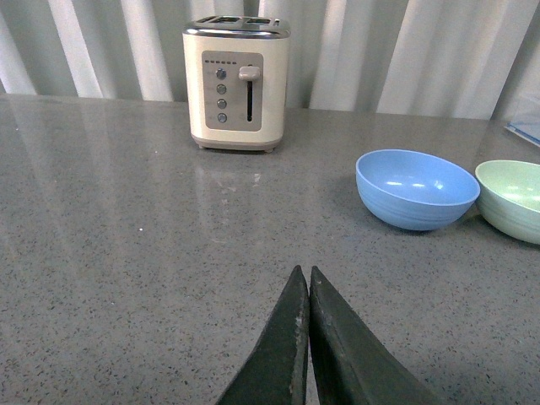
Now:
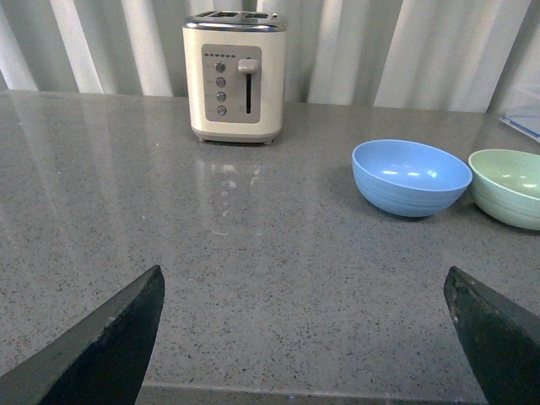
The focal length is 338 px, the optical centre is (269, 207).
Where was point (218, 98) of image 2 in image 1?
[218, 105]
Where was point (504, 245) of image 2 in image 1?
[512, 260]
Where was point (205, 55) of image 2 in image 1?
[205, 61]
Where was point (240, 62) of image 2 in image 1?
[242, 69]
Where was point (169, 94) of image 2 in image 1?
[169, 99]
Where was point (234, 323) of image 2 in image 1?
[233, 345]
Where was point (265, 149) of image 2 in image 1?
[266, 157]
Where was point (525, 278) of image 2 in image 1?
[536, 296]
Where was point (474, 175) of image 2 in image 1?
[482, 188]
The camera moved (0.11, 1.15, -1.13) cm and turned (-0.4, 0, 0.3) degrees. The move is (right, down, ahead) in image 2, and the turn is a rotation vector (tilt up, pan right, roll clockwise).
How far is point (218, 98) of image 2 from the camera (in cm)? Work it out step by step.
Same point in image 1: (218, 105)
Lens distortion: small
Without the rotation = (218, 105) rotated by (0.4, 0, -0.3) degrees = (217, 103)
Parallax in y = 103 - 98 = 5 px, too small to triangulate
Depth by eye ≈ 50.1 cm
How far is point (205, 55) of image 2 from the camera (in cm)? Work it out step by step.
Same point in image 1: (205, 61)
Lens distortion: small
Without the rotation = (205, 61) rotated by (0.4, 0, -0.3) degrees = (204, 59)
Parallax in y = 59 - 55 = 4 px, too small to triangulate
Depth by eye ≈ 47.4 cm
